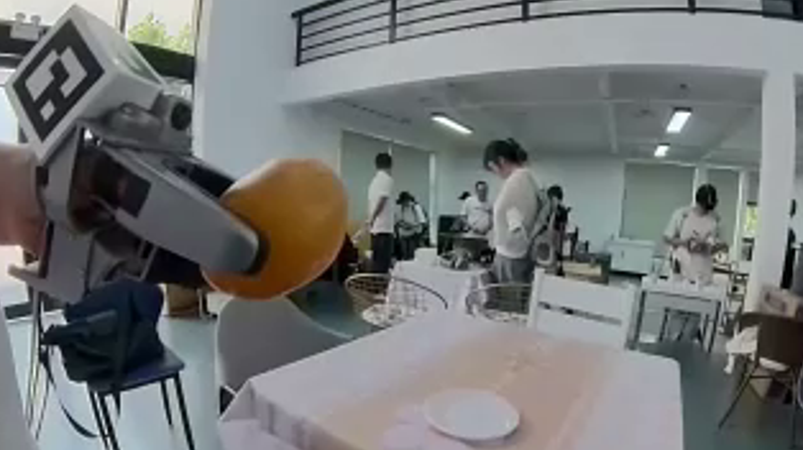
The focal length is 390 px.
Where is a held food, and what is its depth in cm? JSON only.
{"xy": [272, 226], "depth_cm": 18.9}
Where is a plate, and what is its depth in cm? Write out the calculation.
Position in the image: (471, 420)
Endpoints: (423, 418), (520, 418)
Apparent size = 520 - 423 = 97 px
True size ≈ 15.7 cm
Depth = focal length * true size / apparent size = 390 * 15.7 / 97 = 63.1 cm
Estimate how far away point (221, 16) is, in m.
3.900
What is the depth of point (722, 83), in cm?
301.6
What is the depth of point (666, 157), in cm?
566.3
